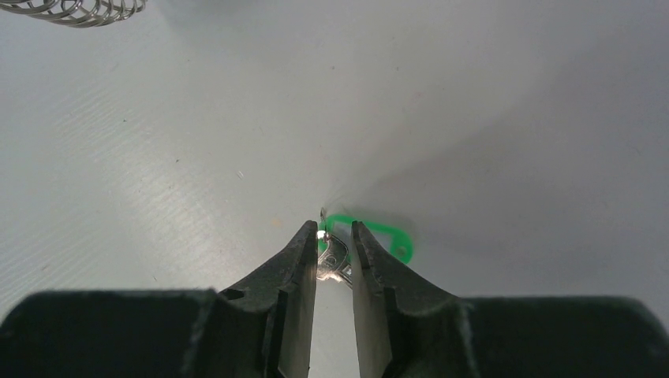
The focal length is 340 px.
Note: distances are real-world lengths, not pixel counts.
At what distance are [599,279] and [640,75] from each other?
0.10 meters

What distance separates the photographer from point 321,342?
0.564 ft

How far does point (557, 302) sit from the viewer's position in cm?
3.3

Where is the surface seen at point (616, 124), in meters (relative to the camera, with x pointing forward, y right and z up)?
(0.164, 0.137, 0.032)

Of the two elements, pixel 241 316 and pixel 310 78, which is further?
pixel 310 78

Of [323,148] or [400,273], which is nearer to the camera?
[400,273]

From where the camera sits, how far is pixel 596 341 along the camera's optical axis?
3.1cm

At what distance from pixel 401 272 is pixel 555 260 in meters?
0.12

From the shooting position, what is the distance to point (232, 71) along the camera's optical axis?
178 millimetres

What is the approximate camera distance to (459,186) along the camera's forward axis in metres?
0.17

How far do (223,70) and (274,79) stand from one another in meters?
0.03

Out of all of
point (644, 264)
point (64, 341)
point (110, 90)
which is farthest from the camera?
point (110, 90)

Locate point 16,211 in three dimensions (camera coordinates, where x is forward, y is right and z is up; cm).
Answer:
(18.6, -17.7, -1.2)

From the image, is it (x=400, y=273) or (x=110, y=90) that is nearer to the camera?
(x=400, y=273)

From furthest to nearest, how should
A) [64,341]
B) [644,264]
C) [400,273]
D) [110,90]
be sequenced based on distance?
[110,90] > [644,264] > [400,273] > [64,341]

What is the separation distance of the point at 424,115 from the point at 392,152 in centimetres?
2.4

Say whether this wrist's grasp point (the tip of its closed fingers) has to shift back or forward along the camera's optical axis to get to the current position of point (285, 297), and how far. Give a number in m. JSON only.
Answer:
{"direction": "back", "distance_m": 0.077}

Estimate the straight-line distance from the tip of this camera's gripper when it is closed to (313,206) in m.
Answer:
0.03

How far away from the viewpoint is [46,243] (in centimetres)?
18.4

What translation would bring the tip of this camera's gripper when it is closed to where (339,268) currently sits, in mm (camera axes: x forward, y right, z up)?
(21, 3, -23)

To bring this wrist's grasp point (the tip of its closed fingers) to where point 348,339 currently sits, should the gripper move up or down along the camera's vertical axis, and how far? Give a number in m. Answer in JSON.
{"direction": "down", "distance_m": 0.059}

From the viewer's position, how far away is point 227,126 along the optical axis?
0.18m

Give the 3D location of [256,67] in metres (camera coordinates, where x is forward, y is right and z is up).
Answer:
(0.178, -0.043, 0.064)

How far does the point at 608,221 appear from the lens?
164mm

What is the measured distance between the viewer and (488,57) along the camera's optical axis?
16.9cm

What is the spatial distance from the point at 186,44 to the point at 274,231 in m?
0.11

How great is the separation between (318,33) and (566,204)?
0.497 ft
